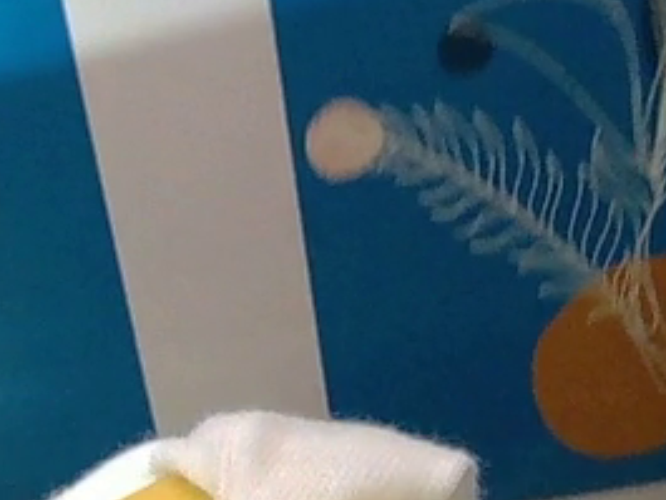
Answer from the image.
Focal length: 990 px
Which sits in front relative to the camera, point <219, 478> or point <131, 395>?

Point <219, 478> is nearer the lens.

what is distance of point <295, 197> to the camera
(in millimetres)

That's 643 millimeters.

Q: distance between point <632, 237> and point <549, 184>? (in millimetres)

I'd say 72 millimeters.

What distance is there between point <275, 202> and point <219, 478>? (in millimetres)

Looks like 562 millimeters.

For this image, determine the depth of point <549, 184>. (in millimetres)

Roughly 662 millimeters.

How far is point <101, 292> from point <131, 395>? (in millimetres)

They're about 82 millimeters apart.

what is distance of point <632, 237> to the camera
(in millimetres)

I'd say 685 millimeters.

